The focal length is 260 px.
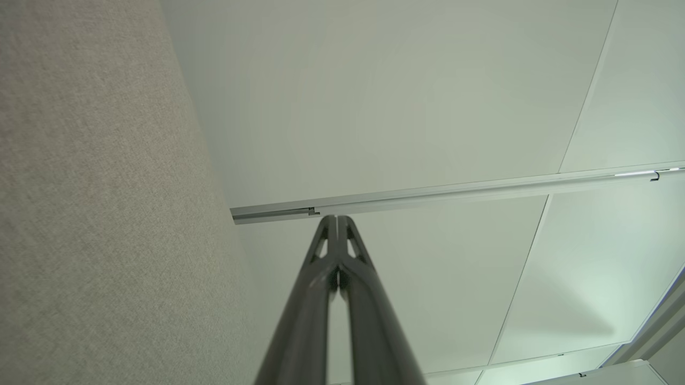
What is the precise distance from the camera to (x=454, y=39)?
572 millimetres

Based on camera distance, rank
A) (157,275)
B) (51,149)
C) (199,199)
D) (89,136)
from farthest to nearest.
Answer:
(199,199), (157,275), (89,136), (51,149)

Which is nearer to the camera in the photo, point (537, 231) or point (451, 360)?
point (537, 231)

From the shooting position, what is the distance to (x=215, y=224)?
0.355 metres

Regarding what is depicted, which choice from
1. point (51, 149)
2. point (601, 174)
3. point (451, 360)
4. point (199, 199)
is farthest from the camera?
point (451, 360)

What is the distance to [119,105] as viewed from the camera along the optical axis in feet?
0.666

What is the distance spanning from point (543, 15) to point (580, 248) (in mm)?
789

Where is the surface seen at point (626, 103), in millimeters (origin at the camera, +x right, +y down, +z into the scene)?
(775, -280, 665)

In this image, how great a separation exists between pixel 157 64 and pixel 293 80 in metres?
0.367

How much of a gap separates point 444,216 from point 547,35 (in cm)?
50.6

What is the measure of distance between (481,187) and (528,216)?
0.699 feet

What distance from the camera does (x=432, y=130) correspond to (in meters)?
0.673

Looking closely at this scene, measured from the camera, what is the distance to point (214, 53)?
548 millimetres

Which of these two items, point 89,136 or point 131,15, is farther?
point 131,15

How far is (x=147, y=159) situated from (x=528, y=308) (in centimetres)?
131.1

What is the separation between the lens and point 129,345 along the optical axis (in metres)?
0.183

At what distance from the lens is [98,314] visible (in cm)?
16.2

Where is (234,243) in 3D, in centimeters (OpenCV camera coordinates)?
(-17.0, 5.9, 41.6)

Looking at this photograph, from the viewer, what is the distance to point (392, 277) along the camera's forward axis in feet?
2.935

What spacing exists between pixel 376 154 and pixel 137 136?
55.4 cm

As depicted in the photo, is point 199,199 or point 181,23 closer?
point 199,199

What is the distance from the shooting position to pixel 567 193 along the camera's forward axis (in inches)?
30.99

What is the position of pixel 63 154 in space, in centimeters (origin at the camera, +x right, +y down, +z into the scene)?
(-17.0, -3.2, 15.2)
